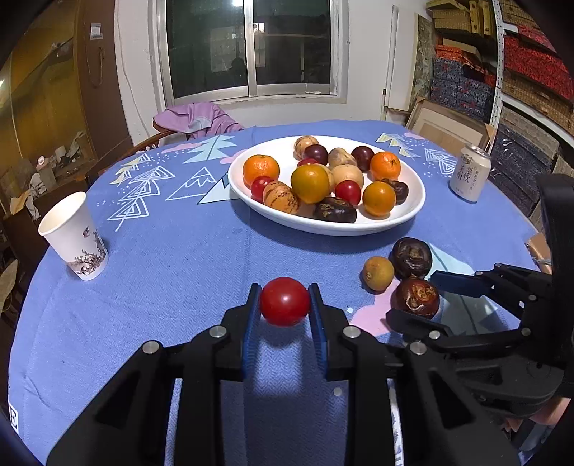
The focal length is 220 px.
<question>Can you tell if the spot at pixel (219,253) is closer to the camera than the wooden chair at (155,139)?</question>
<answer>yes</answer>
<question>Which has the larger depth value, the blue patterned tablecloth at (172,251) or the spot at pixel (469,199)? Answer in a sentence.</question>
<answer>When the blue patterned tablecloth at (172,251) and the spot at pixel (469,199) are compared by camera distance, the farther is the spot at pixel (469,199).</answer>
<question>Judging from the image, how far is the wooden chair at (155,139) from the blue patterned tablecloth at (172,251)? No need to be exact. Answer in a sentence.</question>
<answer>The blue patterned tablecloth at (172,251) lies at a distance from the wooden chair at (155,139) of about 96cm.</answer>
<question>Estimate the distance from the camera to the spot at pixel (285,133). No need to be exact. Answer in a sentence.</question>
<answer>The estimated depth of the spot at pixel (285,133) from the camera is 45cm.</answer>
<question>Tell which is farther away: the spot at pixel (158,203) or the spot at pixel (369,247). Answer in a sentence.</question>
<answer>For the spot at pixel (158,203) versus the spot at pixel (369,247), the deeper object is the spot at pixel (158,203).</answer>
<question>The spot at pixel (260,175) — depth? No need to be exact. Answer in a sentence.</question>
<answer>Along the camera's viewing axis, the spot at pixel (260,175) is 25cm out.</answer>
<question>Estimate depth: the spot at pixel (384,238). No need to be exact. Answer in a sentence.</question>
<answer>The spot at pixel (384,238) sits 22cm from the camera.</answer>
